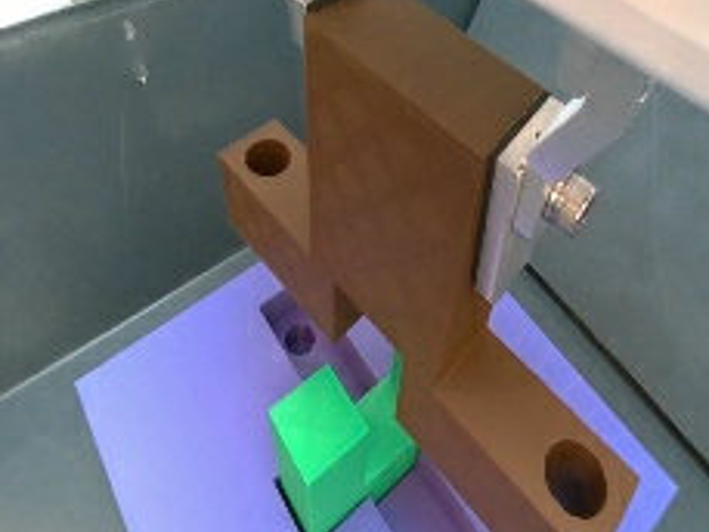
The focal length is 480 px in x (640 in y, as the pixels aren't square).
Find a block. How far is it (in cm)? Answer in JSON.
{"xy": [320, 434], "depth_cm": 19.5}
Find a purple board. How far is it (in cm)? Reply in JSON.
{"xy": [178, 422], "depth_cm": 24.9}
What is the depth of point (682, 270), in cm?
32.9
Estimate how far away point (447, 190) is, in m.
0.111
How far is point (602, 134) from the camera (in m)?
0.091
